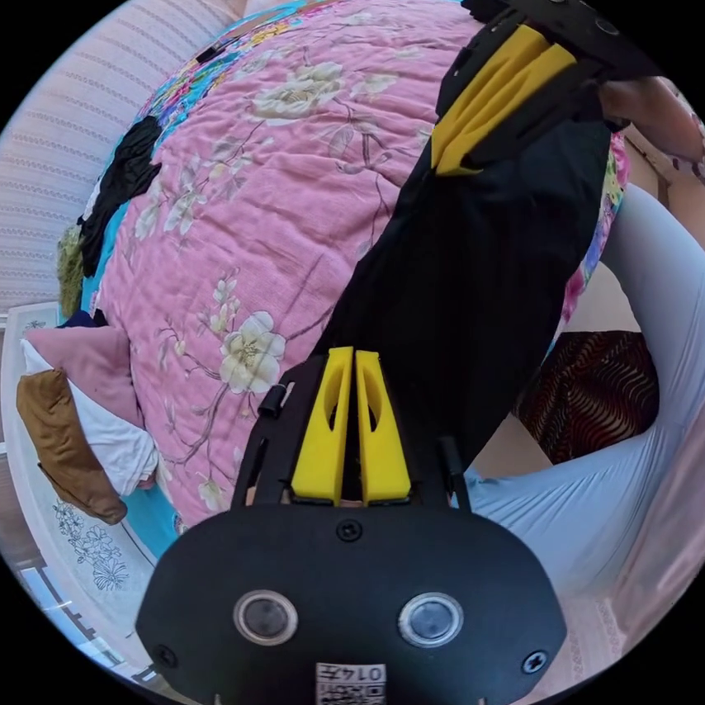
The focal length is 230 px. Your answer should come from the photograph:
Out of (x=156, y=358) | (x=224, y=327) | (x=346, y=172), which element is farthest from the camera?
(x=156, y=358)

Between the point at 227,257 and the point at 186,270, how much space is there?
0.306 ft

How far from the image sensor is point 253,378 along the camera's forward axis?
0.26m

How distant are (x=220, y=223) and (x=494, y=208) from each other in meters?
0.35

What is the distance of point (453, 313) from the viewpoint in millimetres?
195

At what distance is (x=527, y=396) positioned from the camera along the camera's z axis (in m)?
0.55

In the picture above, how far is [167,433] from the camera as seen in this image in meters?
0.33

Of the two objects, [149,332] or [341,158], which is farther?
[149,332]

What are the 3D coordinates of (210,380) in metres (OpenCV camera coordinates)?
(-0.189, 0.038, 0.275)

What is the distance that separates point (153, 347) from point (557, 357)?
0.87 meters

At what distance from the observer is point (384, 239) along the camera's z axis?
204 mm

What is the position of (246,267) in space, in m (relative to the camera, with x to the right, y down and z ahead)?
(-0.130, -0.104, 0.257)

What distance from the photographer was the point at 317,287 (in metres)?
0.23

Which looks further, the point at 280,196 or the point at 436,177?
the point at 280,196

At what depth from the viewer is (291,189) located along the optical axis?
0.794 feet

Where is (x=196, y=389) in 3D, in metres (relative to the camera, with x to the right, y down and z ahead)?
(-0.222, 0.052, 0.284)

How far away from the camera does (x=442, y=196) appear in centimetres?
18.6

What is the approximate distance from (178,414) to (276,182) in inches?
14.75

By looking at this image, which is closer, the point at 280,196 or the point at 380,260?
the point at 380,260

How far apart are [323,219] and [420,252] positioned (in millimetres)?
113

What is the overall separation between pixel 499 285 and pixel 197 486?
0.51m

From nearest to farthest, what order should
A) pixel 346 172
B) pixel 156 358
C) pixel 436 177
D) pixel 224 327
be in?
pixel 436 177
pixel 346 172
pixel 224 327
pixel 156 358

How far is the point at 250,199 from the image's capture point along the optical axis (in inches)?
10.29
